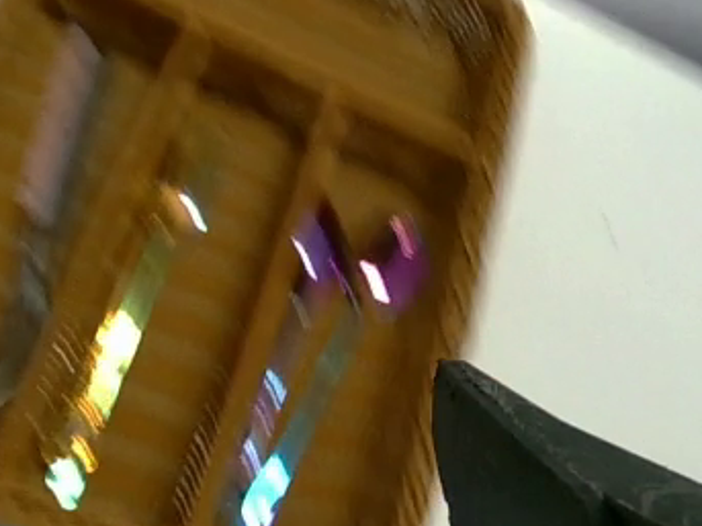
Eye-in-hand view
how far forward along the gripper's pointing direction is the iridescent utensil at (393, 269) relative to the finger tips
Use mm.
211 mm
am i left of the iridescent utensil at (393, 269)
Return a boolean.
true
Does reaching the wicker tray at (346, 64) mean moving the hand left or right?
right
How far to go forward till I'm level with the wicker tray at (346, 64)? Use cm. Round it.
34 cm
